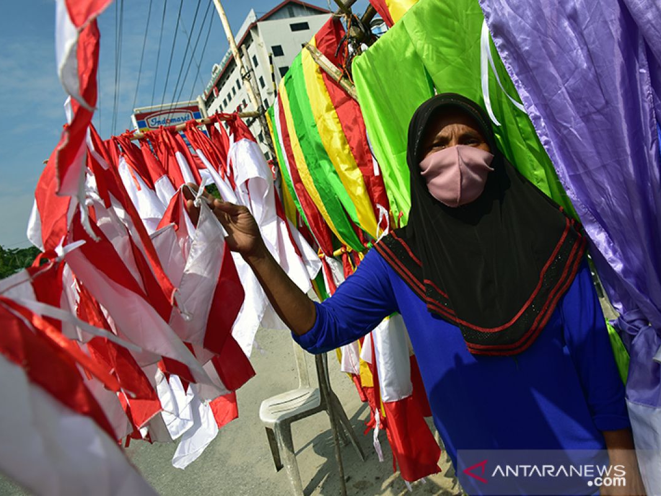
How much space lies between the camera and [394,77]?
1.67 metres

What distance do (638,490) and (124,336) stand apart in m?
1.43

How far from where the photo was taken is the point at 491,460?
3.69 feet

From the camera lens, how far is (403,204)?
1886 millimetres

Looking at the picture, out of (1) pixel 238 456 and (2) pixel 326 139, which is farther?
(1) pixel 238 456

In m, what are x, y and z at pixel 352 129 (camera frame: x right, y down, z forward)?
(0.12, -0.62, 2.17)

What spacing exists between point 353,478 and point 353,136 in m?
2.34

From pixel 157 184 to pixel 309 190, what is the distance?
126 cm

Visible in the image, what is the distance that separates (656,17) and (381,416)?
2266 millimetres

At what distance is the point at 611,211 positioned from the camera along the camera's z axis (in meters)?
1.06

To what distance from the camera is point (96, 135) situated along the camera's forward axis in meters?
1.53

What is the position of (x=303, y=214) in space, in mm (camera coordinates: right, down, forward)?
(-187, -237, 2961)

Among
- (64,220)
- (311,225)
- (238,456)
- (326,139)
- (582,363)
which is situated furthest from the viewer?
(238,456)

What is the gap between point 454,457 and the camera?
124cm

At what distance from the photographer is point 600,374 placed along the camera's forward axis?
1.09 meters

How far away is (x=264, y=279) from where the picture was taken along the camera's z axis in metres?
1.23

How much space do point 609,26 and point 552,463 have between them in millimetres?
1094

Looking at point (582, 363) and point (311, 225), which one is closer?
point (582, 363)

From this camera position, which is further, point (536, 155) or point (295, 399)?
point (295, 399)

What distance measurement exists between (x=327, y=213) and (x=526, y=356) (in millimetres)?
1689

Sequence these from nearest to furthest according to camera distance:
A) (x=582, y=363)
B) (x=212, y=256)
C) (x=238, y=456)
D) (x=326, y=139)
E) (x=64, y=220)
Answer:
(x=64, y=220)
(x=582, y=363)
(x=212, y=256)
(x=326, y=139)
(x=238, y=456)

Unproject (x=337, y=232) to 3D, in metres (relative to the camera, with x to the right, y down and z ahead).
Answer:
(0.05, -0.10, 2.64)

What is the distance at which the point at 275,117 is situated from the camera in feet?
9.46
